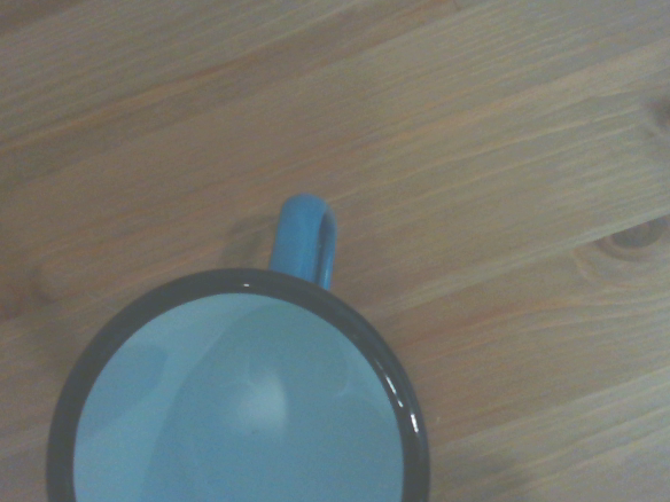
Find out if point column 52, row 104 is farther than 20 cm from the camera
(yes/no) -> Yes
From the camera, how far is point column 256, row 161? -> 25.2 cm
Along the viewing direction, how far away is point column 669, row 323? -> 22.9 cm
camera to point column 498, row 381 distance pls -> 23.3 cm
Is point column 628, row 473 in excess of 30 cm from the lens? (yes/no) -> No
